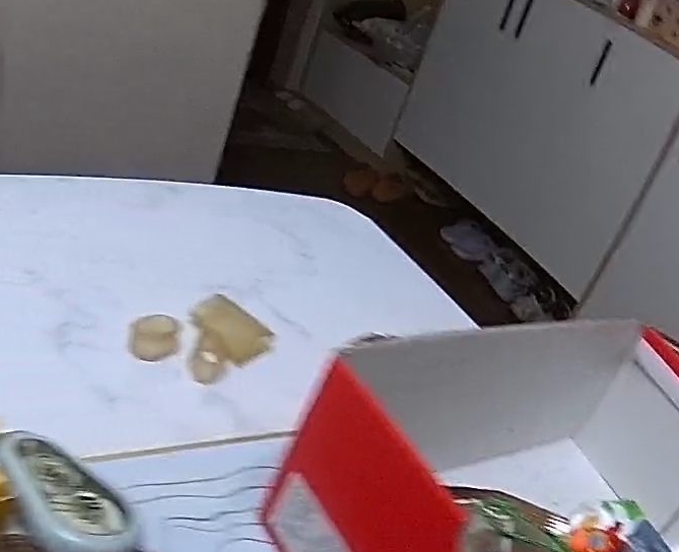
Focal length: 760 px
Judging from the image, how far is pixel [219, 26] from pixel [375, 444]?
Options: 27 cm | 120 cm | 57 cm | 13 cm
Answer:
120 cm
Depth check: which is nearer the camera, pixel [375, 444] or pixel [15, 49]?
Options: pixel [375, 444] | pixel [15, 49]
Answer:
pixel [375, 444]
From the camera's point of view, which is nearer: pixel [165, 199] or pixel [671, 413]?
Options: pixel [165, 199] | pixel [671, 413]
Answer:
pixel [671, 413]
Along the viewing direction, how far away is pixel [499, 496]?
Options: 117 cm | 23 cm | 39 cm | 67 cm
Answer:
39 cm
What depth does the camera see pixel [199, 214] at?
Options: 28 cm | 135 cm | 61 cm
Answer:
61 cm
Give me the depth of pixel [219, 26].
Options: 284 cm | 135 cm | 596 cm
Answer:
135 cm
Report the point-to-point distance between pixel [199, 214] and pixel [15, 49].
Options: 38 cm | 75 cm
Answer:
75 cm
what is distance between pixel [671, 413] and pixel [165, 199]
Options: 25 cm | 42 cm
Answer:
42 cm
